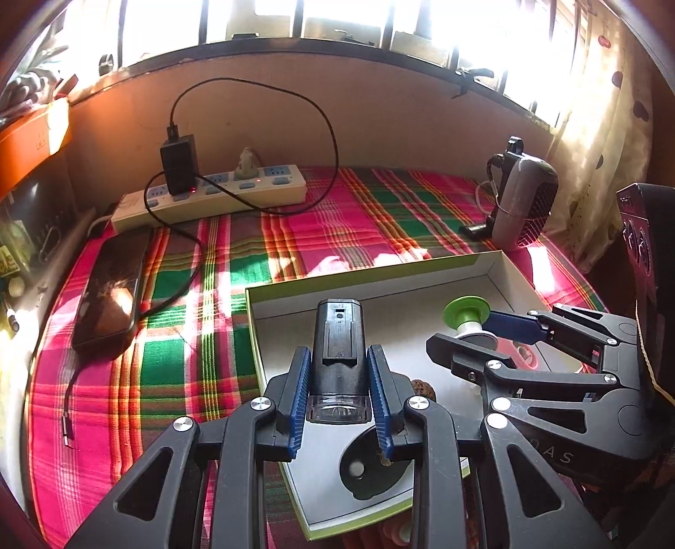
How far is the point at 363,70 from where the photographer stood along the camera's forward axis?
29.2 centimetres

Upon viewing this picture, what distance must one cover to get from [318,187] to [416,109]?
0.760 ft

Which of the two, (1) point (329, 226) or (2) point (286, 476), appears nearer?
(2) point (286, 476)

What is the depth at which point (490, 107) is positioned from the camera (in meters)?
0.362

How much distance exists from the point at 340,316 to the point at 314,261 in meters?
0.116

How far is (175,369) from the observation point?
0.484ft

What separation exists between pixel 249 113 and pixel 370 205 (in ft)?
0.745

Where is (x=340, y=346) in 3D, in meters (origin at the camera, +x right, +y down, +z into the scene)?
(0.001, 0.026, 0.112)

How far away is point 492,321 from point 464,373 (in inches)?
2.28

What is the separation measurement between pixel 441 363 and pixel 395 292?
8.6 cm

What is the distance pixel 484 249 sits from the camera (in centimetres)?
29.3

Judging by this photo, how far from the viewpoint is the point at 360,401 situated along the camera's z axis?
99mm

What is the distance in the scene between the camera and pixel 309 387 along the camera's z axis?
4.10 inches

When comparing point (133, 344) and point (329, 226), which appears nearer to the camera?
point (133, 344)

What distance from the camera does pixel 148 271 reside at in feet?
0.671

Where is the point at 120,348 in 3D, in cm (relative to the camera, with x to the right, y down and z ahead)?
(-16.8, 4.7, 14.4)

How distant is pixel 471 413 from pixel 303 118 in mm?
416

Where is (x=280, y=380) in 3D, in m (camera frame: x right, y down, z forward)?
(-0.021, 0.035, 0.092)

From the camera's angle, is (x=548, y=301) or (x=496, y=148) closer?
(x=548, y=301)

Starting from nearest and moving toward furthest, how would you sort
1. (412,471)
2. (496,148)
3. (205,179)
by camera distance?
1. (412,471)
2. (205,179)
3. (496,148)

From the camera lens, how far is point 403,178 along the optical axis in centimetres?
41.1

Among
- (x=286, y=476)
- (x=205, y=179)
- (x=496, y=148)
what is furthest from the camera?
(x=496, y=148)

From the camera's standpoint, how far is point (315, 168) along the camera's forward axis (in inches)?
15.33
